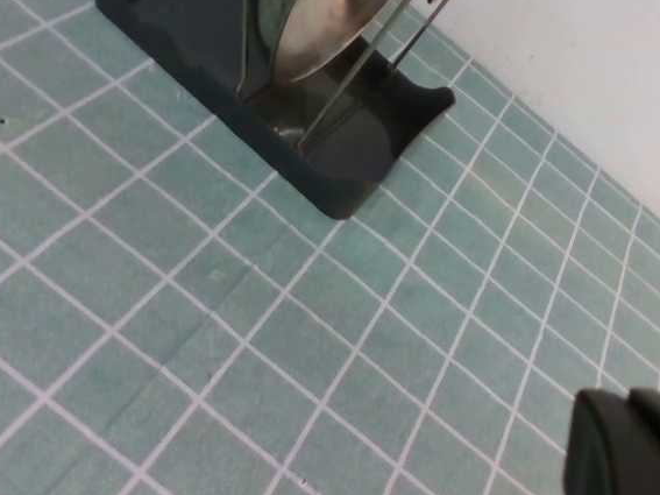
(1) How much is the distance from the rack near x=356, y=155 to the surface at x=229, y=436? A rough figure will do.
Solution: 21 cm.
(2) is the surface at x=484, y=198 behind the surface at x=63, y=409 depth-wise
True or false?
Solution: True.
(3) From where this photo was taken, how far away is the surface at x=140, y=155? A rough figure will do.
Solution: 36 cm.
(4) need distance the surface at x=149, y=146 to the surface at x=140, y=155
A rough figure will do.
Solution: 1 cm.
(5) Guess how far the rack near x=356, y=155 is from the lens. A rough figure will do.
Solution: 45 cm.
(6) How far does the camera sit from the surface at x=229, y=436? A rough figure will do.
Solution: 31 cm.
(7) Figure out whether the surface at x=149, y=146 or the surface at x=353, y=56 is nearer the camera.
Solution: The surface at x=149, y=146.
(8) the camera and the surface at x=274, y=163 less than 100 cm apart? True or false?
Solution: True.
